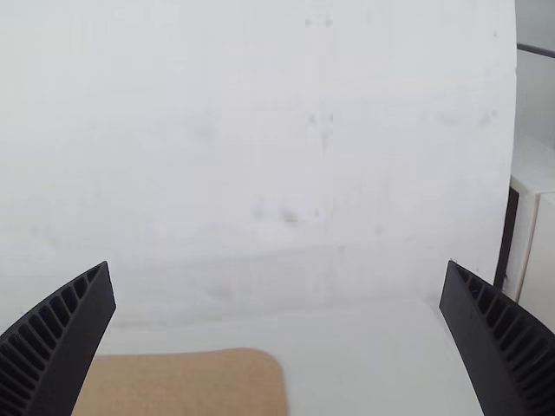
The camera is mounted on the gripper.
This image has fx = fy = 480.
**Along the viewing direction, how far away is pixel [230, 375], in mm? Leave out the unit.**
432

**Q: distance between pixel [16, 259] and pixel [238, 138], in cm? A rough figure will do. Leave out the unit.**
48

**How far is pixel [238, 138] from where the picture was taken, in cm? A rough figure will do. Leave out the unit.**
71

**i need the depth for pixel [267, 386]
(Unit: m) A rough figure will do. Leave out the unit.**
0.42

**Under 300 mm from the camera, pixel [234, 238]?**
no

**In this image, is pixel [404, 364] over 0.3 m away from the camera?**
yes

